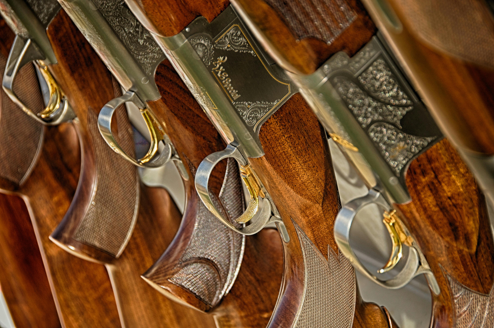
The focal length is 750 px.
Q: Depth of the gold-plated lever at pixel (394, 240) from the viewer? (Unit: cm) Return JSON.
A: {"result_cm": 50.6}
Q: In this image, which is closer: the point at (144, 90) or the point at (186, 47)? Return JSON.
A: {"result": "point at (186, 47)"}
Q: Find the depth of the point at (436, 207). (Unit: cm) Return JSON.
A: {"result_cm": 47.5}
